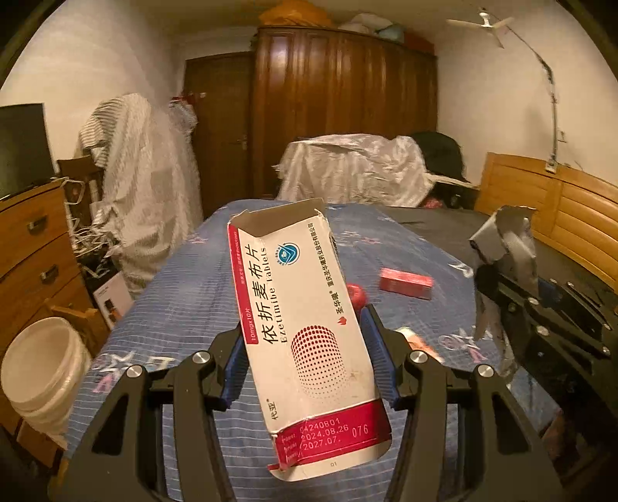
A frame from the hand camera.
[request] Need the camera-distance difference: the dark wardrobe at pixel [340, 100] minus the small red box at pixel [406, 282]. Use feet. A rough figure will do.
[reply] 4
[request] What distance is the point at [290, 103] from the camera at, in feet? A rough figure will do.
[reply] 6
[request] Please report the distance between the lens and the point at [404, 95]. Use feet. A rough figure will do.
[reply] 6
[request] How far does the camera sit from the point at [201, 148], in feet? A rough figure will do.
[reply] 7
[request] i need the depth for the point at [455, 273]
Use feet. A rough figure will do.
[reply] 2
